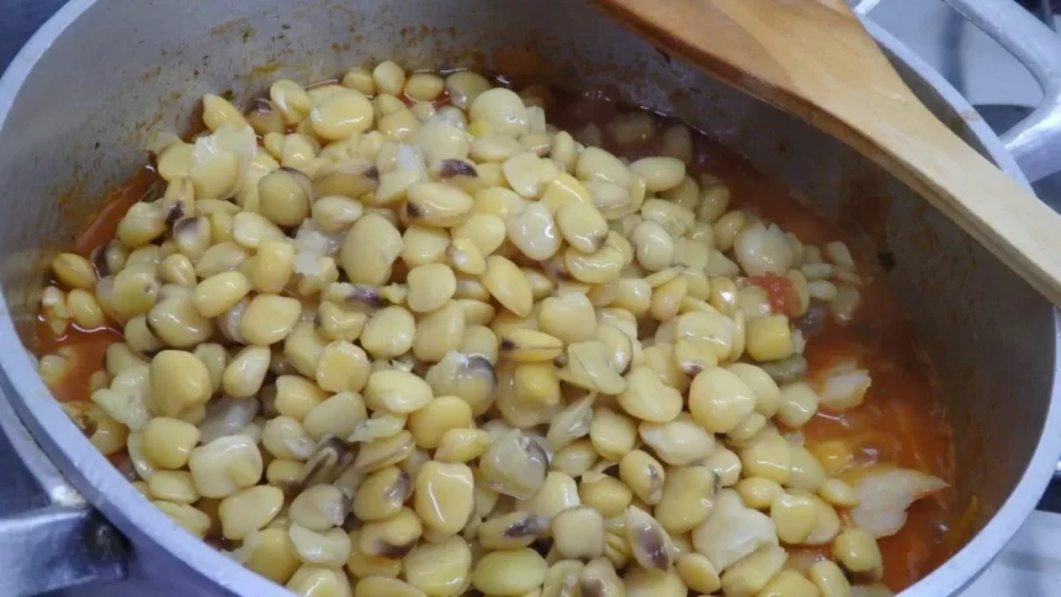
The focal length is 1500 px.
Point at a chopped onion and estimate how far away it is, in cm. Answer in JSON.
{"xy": [890, 498], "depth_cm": 39.6}
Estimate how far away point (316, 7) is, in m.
0.448
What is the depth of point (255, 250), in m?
0.393
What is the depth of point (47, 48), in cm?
37.0
